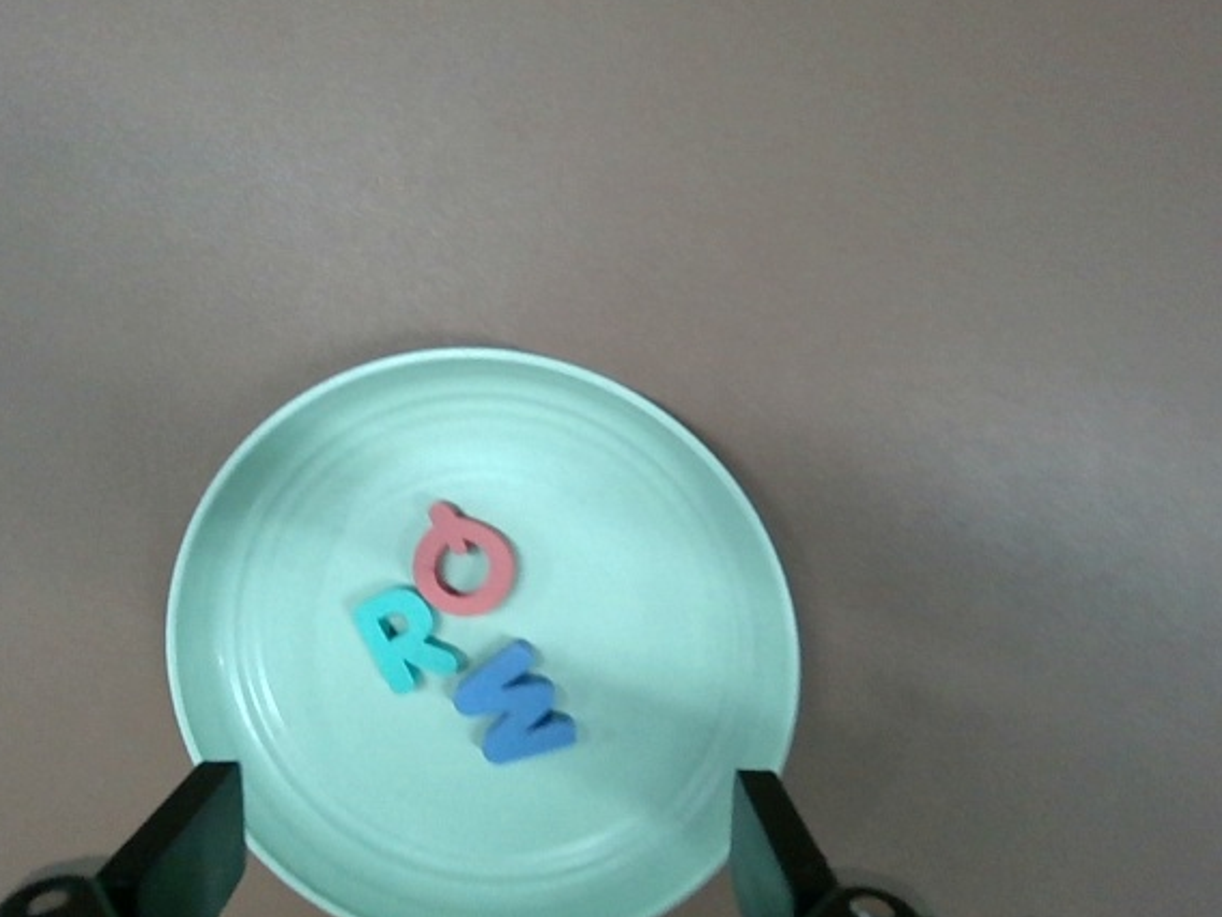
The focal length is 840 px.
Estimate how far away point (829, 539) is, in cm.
26.9
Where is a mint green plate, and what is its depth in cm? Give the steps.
Location: (648, 599)
Opposite edges: (325, 906), (635, 394)
Size in the image = sqrt((635 - 325)**2 + (906 - 394)**2) = 599 px
Physical size ~ 19.7 cm
Distance from the camera = focal length * physical size / size in the image = 840 * 19.7 / 599 = 27.6 cm
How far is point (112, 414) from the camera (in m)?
0.284
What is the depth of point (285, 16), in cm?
25.8
